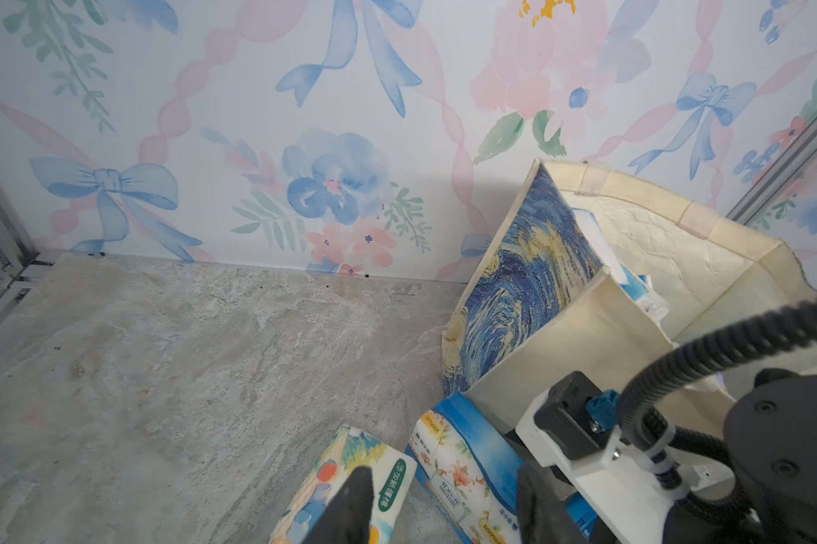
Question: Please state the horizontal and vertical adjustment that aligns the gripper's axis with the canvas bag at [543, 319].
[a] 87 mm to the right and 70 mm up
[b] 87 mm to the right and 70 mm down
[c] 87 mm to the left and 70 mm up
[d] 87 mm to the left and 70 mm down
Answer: b

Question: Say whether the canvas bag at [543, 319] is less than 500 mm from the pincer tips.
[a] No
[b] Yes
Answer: b

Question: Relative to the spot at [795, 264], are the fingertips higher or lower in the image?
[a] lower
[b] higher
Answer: a

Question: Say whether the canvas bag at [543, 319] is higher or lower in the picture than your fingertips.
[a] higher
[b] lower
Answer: a

